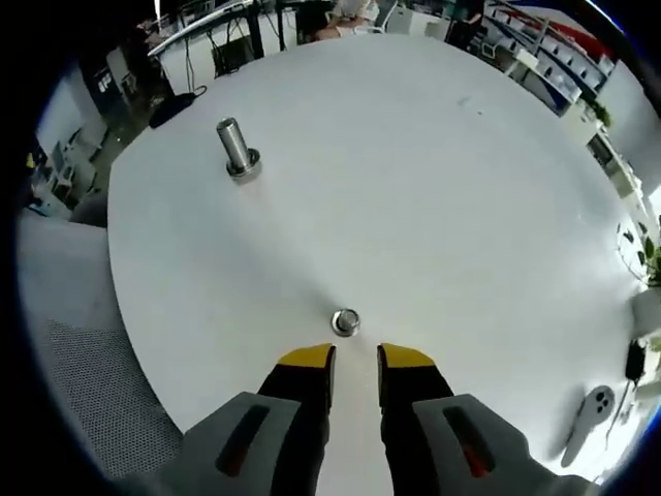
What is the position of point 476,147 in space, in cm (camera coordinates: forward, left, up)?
(23.4, -17.6, 13.7)

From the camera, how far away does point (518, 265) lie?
174 mm

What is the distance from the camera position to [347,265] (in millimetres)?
168

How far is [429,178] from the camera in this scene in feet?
0.67

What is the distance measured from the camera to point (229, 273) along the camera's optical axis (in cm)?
16.1

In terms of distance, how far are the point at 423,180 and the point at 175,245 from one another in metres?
0.26

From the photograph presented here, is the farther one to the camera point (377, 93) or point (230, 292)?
point (377, 93)

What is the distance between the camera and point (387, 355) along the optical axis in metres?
0.09

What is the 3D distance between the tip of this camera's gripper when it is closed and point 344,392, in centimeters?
4.9

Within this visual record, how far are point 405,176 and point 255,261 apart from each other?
16.0cm

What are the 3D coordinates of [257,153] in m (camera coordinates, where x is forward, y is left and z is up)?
(0.187, 0.087, 0.093)

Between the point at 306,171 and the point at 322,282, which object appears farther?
the point at 306,171

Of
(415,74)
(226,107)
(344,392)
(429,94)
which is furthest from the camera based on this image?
(415,74)

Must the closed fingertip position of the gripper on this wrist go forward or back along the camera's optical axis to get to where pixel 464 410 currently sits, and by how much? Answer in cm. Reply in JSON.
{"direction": "back", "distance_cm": 8.3}

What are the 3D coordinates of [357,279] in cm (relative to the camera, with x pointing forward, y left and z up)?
(16.4, -0.9, -2.3)

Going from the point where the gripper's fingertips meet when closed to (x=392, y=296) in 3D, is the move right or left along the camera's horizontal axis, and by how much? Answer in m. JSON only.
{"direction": "right", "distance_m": 0.024}

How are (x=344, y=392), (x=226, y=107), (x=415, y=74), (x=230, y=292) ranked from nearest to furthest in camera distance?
1. (x=344, y=392)
2. (x=230, y=292)
3. (x=226, y=107)
4. (x=415, y=74)

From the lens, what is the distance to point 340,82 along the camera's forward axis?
28.1cm

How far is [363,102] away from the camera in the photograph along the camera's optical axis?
0.835 ft

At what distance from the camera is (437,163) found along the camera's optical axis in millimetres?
214

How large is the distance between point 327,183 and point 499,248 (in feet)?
0.59

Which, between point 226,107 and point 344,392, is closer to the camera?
point 344,392

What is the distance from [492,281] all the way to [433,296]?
6.5 centimetres

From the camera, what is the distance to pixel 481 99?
0.30 metres

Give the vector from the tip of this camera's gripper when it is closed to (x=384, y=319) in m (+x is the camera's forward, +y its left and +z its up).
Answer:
(0.026, -0.017, 0.003)

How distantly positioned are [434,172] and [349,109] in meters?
0.14

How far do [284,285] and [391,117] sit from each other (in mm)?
240
